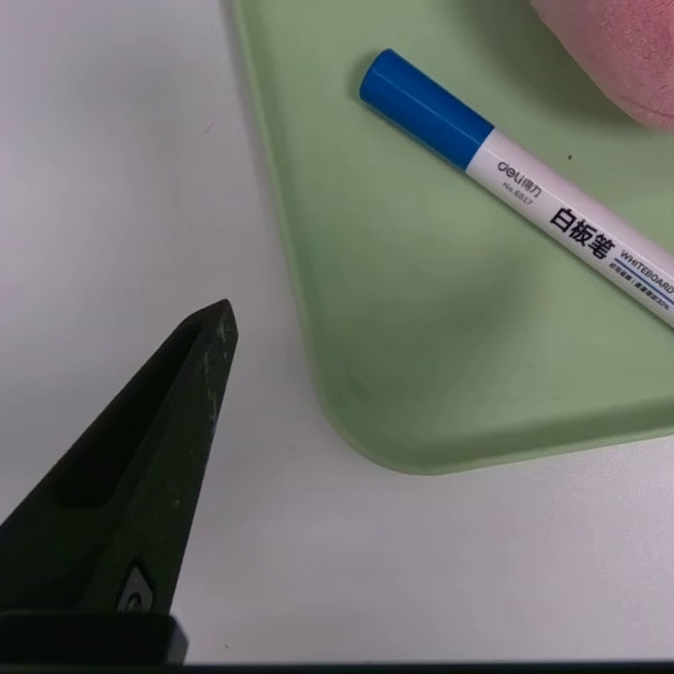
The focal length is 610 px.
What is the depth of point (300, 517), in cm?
20.5
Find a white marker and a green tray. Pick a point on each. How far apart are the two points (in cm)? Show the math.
White marker: pixel (406, 96), depth ≈ 17.0 cm
Green tray: pixel (493, 361), depth ≈ 19.0 cm
Difference across the image ≈ 8.0 cm
Depth difference = 19.0 − 17.0 = 2.0 cm
Total distance = √(difference across the image² + depth difference²) = √(8.0² + 2.0²) = 8.2 cm
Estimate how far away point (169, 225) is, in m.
0.197
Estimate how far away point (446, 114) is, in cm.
17.0
